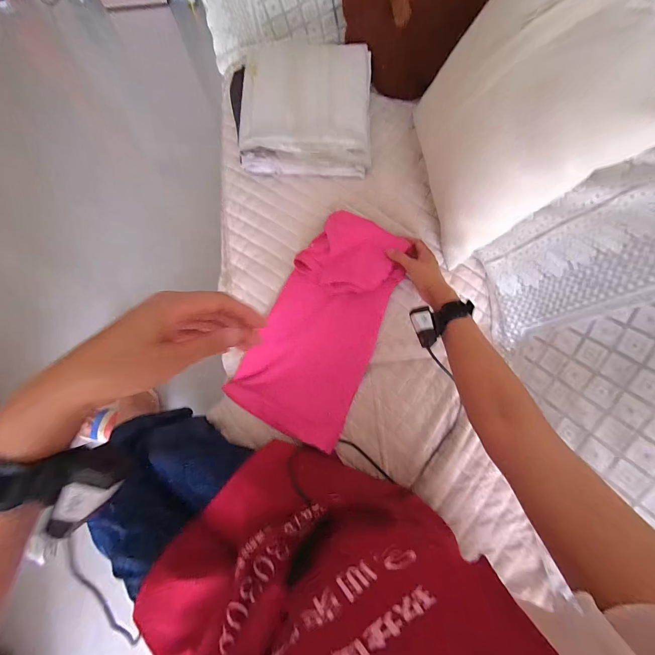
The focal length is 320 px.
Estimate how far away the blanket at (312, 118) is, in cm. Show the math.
Edge pixels: (304, 42), (304, 175)
Physical span ≈ 29.3 cm
Apparent span = 175 − 42 = 133 px
Distance = focal length × physical span / apparent span = 320 × 29.3 / 133 = 70.5 cm
